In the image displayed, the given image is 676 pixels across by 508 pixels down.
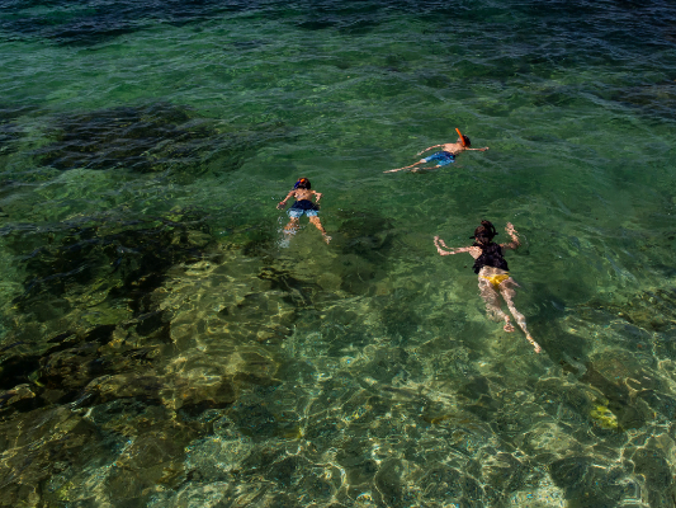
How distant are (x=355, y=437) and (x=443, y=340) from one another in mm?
2663

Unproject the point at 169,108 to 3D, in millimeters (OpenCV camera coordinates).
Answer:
(-6374, -5491, 17872)

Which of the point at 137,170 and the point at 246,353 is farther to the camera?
the point at 137,170

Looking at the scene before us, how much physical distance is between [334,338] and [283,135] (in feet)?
30.2

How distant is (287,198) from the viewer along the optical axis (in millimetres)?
12598

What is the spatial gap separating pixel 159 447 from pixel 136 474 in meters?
0.46

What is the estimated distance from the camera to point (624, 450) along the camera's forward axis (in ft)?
22.6

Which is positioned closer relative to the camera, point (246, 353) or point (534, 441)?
point (534, 441)

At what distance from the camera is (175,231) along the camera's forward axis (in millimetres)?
11800

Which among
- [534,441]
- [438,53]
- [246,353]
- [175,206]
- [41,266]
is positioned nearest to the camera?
[534,441]

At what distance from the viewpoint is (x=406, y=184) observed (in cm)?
1345

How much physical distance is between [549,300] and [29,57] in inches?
1008

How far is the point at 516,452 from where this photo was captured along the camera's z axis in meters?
6.93

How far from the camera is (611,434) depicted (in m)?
7.13

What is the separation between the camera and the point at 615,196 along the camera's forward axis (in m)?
12.7

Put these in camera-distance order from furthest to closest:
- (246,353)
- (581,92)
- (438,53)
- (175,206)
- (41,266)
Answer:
1. (438,53)
2. (581,92)
3. (175,206)
4. (41,266)
5. (246,353)

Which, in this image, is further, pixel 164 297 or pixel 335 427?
pixel 164 297

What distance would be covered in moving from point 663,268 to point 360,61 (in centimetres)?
1515

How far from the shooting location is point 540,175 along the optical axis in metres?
13.5

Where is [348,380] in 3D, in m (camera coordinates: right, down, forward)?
(0.18, 2.19, 8.13)

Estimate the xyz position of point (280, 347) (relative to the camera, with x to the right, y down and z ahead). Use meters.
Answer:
(-1.06, 1.74, 8.77)

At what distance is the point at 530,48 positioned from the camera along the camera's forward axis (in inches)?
839

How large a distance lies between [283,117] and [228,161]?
11.1 feet
